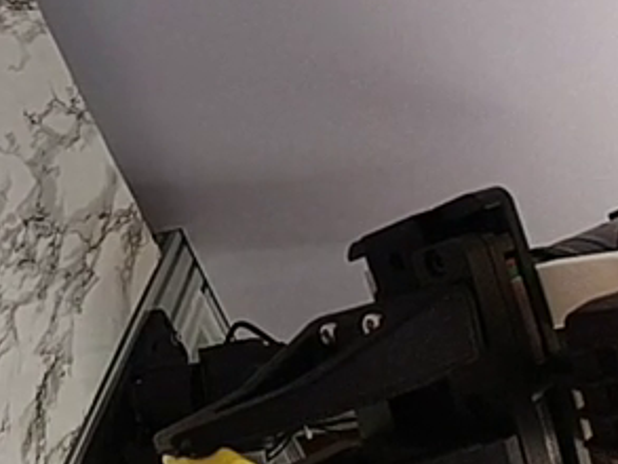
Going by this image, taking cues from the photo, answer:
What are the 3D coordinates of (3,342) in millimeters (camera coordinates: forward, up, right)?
(449, -79, -205)

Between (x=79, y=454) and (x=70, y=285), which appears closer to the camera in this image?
(x=79, y=454)

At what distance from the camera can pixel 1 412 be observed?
17.05 inches

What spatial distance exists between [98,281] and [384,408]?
43.1cm

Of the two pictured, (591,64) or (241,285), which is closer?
(591,64)

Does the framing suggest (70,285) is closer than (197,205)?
Yes

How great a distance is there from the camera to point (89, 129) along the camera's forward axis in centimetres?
62.1

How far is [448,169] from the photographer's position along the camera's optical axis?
2.235ft

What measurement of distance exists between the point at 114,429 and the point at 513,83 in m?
0.459

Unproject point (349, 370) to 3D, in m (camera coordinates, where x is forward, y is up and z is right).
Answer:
(0.163, -0.032, 0.009)

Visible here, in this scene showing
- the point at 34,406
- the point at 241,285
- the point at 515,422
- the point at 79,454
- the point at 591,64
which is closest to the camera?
the point at 515,422

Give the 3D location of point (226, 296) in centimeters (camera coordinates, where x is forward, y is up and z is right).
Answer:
(79.2, -7.2, -9.1)

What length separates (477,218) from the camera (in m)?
0.188

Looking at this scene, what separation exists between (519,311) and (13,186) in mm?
420

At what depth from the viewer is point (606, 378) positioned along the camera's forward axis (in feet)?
0.458

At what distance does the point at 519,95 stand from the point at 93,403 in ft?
1.499

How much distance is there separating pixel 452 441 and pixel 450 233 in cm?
5.6

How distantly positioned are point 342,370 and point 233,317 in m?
0.657

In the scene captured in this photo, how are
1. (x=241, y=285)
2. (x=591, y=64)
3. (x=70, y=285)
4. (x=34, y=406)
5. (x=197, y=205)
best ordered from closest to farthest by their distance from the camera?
1. (x=34, y=406)
2. (x=70, y=285)
3. (x=591, y=64)
4. (x=197, y=205)
5. (x=241, y=285)

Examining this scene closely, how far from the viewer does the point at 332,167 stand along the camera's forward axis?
692 mm

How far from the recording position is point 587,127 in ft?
2.109

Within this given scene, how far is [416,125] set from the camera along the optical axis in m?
0.659

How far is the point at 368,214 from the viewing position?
715 millimetres
